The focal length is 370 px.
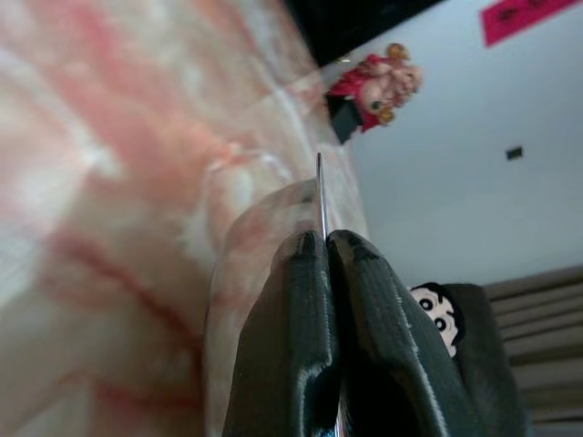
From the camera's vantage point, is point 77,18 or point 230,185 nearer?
point 77,18

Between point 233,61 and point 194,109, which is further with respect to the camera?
point 233,61

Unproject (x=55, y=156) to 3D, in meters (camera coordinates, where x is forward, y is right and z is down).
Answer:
(0.147, -0.097, -0.025)

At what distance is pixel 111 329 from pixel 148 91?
0.15 m

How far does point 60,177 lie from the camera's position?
14.5cm

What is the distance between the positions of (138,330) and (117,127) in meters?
0.10

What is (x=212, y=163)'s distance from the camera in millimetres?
257

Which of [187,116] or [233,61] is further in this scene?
[233,61]

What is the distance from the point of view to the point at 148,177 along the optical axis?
0.629ft

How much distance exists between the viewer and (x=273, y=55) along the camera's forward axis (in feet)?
1.83

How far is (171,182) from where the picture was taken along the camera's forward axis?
207 millimetres

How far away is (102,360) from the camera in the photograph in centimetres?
13.0

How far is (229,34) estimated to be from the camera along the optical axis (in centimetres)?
40.8

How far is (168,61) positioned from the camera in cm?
25.9

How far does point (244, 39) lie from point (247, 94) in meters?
0.12

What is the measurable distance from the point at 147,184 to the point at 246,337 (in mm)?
146

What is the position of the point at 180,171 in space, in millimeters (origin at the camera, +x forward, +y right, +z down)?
(220, -69, -28)

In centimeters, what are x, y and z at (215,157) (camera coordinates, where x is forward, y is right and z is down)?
(26.5, -5.8, -4.4)

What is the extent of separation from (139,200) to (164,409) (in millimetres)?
94

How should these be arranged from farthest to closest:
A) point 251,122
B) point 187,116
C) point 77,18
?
point 251,122
point 187,116
point 77,18

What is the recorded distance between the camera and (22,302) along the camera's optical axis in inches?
4.51

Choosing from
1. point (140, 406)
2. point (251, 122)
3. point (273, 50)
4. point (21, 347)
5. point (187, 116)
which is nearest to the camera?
point (21, 347)

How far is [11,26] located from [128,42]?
0.257ft
